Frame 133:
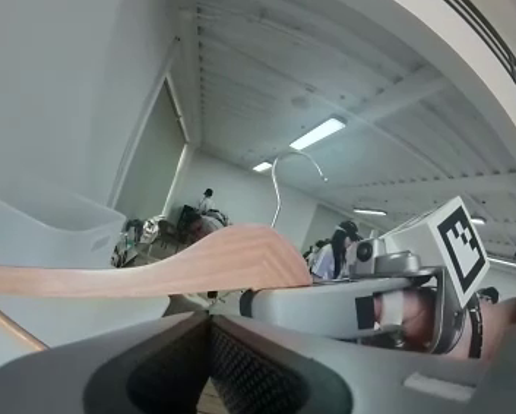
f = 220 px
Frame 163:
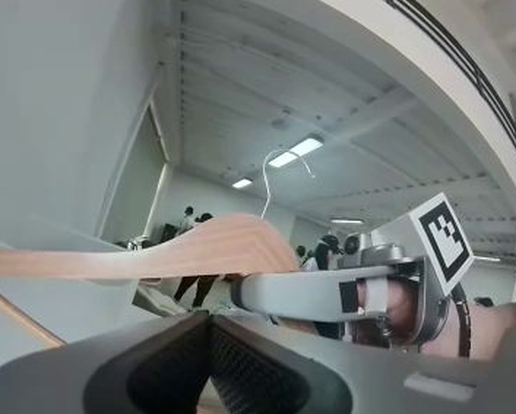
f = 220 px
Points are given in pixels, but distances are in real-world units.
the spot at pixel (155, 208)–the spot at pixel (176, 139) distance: 2.0 metres.
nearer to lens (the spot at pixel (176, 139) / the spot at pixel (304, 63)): The spot at pixel (304, 63).
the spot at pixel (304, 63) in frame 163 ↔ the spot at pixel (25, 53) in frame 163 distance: 2.0 metres.
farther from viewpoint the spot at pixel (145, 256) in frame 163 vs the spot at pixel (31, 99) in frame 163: The spot at pixel (31, 99) in frame 163.
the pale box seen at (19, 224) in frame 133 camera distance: 0.2 metres.
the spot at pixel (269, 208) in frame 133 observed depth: 5.3 metres.
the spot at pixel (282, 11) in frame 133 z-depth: 1.4 metres.
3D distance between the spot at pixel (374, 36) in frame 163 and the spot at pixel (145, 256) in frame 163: 1.6 metres.
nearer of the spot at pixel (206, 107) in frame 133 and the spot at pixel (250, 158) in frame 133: The spot at pixel (206, 107) in frame 133.
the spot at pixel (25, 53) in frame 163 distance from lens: 0.4 metres.
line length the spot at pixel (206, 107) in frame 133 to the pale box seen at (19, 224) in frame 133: 3.9 metres.
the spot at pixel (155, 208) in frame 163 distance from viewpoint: 5.1 metres.
